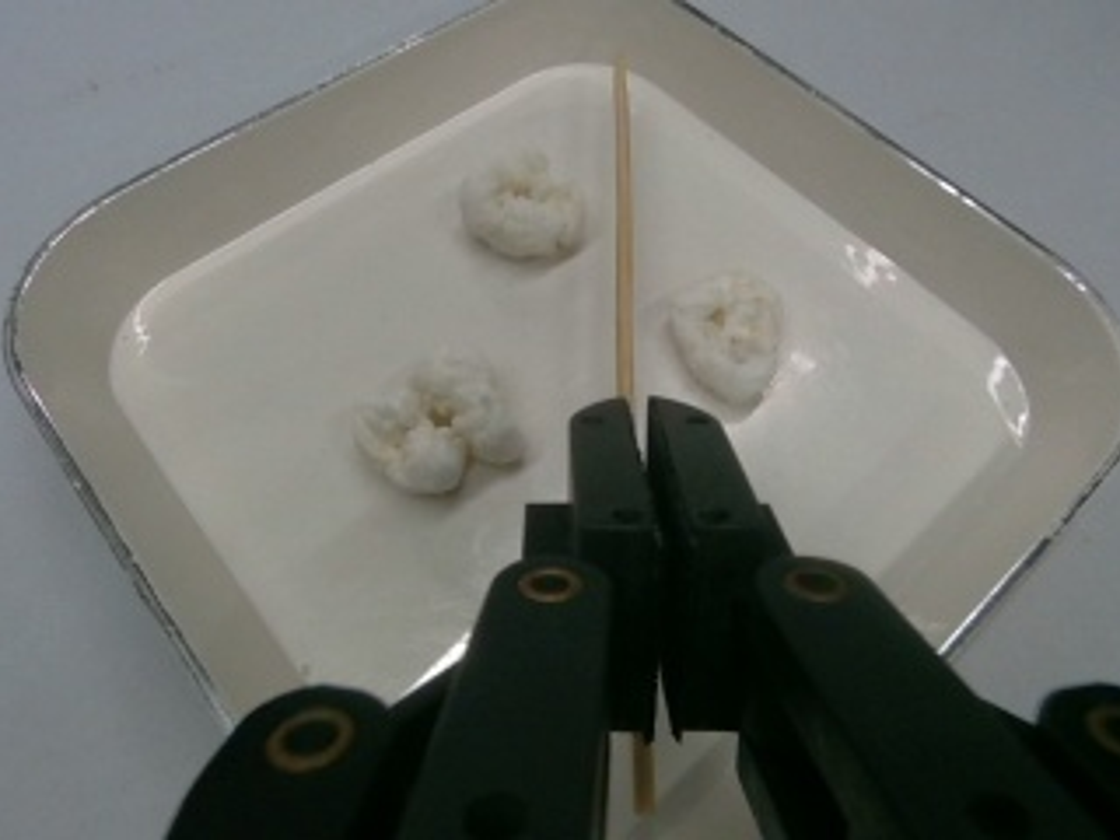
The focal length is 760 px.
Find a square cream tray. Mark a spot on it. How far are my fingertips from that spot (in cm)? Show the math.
Where the fingertips would meet: at (625, 470), depth ≈ 11.4 cm
Square cream tray: at (253, 285), depth ≈ 15.0 cm
Ahead = object depth − fingertip depth = 15.0 − 11.4 = 3.6 cm
Right of the fingertips ≈ -7.0 cm
Down from the fingertips ≈ -3.4 cm
Distance = √(ahead² + right² + down²) = √(3.6² + (-7.0)² + (-3.4)²) = 8.6 cm
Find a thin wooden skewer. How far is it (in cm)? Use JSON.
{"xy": [645, 785], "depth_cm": 10.3}
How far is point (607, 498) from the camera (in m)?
0.082
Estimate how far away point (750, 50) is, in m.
0.159
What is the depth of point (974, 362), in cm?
14.4
